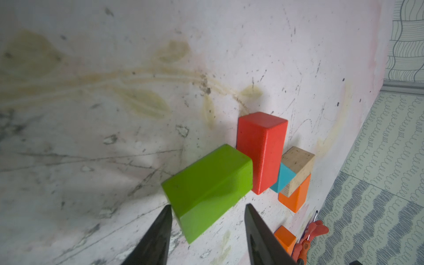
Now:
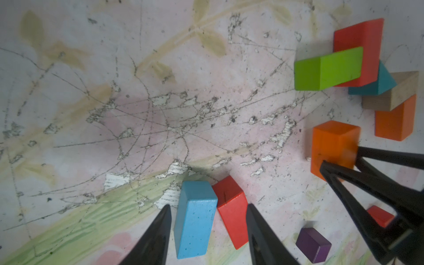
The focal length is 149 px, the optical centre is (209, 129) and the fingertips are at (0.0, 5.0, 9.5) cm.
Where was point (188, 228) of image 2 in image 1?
out of view
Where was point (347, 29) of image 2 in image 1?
[252, 122]
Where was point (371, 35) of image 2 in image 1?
[272, 142]
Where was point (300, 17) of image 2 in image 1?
[186, 104]
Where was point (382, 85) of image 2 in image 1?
[281, 184]
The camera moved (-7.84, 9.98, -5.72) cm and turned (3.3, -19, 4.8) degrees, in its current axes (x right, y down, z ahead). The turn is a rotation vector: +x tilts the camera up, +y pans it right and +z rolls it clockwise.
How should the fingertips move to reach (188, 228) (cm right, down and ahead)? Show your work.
Same point in image 1: out of view, so can't triangulate
Estimated depth ≈ 13.0 cm
Right of the camera ≈ -1.8 cm
Down from the camera ≈ 8.1 cm
Offset = (right, down, depth) − fingertips = (-1.8, 8.1, 13.0) − (0.0, 5.0, 9.5) = (-1.8, 3.1, 3.5) cm
If I closed now, would that point be between the fingertips? no
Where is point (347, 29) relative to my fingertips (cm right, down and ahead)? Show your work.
Same point in image 1: (252, 122)
Lens distortion: small
Corrected for the turn = (252, 122) rotated by (-3.3, 19, -4.8) degrees = (313, 124)
Parallax in y = 124 − 29 = 95 px
Pixels from centre = 124 − 129 = -5 px
Depth = (focal length × move down − pixels from centre × move ahead) / parallax = (149 × 9.98 − (-5) × (-5.72)) / 95 = (1487.02 − 28.6) / 95 = 1458.42 / 95 = 15.4 cm
Right of the camera ≈ 14.4 cm
Down from the camera ≈ -9.8 cm
Offset = (right, down, depth) − fingertips = (14.4, -9.8, 15.4) − (0.0, 5.0, 9.5) = (14.4, -14.8, 5.9) cm
If I closed now, would that point be between the fingertips? no
